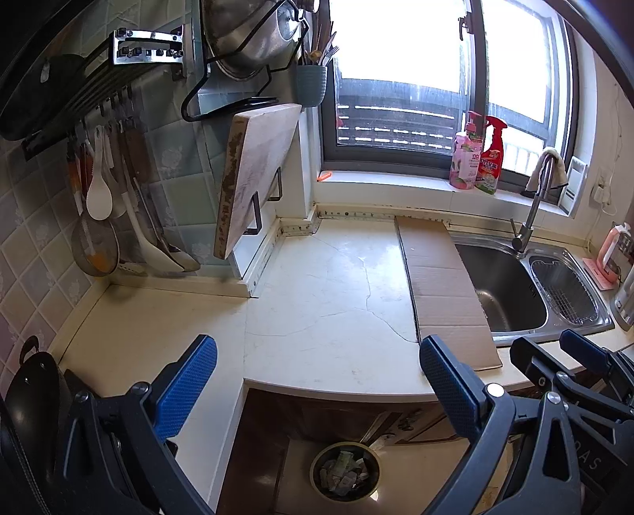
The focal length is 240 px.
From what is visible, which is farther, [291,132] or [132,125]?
[291,132]

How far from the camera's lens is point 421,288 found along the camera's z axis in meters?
0.492

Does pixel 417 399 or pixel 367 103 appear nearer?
pixel 417 399

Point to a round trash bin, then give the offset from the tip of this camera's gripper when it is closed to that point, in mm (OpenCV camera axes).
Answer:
(344,470), offset (105, 714, 540)

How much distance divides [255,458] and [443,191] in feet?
3.053

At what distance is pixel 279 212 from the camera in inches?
26.85

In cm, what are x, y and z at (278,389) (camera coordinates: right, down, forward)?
(-6.2, 20.1, 36.8)

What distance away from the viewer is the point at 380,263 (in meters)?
0.578

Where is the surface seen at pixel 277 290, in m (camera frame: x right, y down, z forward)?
(-0.082, 0.047, 0.526)

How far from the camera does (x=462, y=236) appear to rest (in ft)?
2.204

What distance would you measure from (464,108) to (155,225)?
992mm

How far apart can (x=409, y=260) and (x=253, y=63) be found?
545 millimetres

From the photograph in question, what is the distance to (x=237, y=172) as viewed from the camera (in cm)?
27.6

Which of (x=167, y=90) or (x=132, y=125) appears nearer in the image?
(x=167, y=90)

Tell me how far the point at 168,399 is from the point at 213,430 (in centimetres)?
31.9

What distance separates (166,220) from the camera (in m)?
0.412

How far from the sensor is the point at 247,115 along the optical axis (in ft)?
0.765

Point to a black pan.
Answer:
(32, 392)

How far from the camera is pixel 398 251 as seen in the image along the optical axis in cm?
61.1
